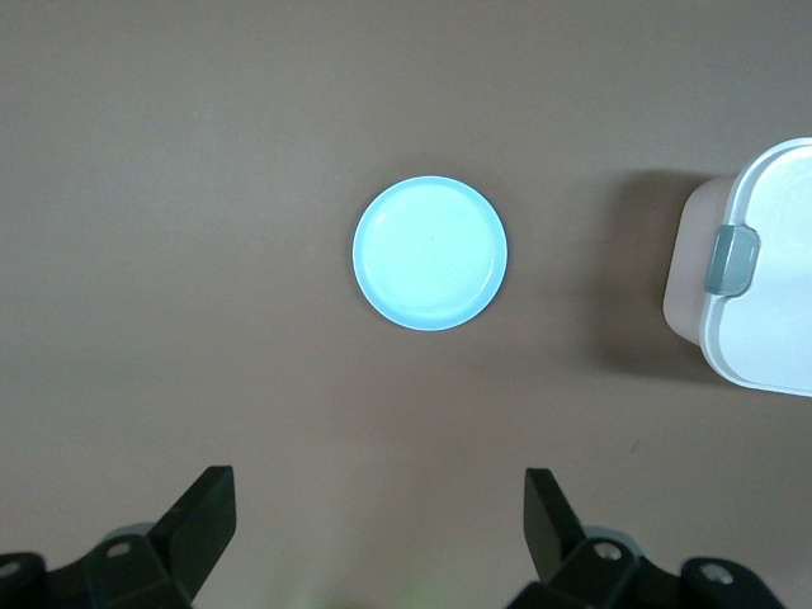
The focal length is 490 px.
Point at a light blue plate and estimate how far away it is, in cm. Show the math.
Location: (429, 248)
Edges: (430, 176), (430, 330)
Apparent size = 330 - 176 = 154 px
True size: about 18.5 cm
Distance from the camera = focal length * true size / apparent size = 490 * 18.5 / 154 = 58.9 cm
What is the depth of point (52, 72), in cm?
58.2
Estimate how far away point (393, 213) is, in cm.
59.5
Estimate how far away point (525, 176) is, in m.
0.59
